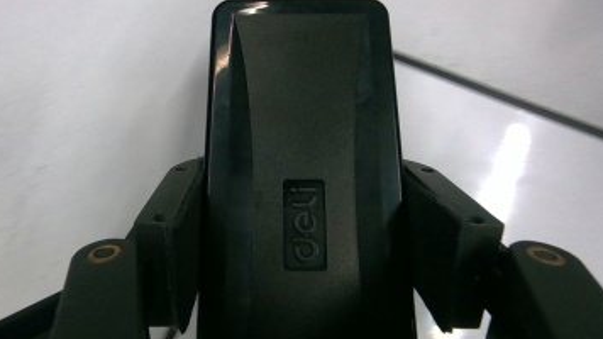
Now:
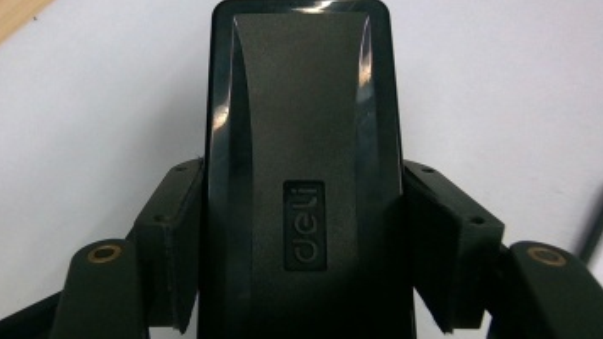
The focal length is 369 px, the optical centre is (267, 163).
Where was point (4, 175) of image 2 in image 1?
out of view
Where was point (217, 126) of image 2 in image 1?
moved
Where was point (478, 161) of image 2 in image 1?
[181, 73]
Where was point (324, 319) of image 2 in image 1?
moved
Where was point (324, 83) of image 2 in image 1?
moved
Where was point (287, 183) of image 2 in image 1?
moved
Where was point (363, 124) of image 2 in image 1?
moved
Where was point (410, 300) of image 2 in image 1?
on the gripper
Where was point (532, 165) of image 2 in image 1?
hidden
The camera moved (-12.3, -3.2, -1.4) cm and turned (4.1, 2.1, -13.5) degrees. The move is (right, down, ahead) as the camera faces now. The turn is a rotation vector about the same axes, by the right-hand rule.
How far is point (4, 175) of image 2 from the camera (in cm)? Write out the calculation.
Match in image 1: out of view, so can't triangulate
Depth ≈ 15.9 cm
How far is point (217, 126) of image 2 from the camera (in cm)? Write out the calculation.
Match in image 1: it moved, so can't triangulate
Depth ≈ 8.6 cm
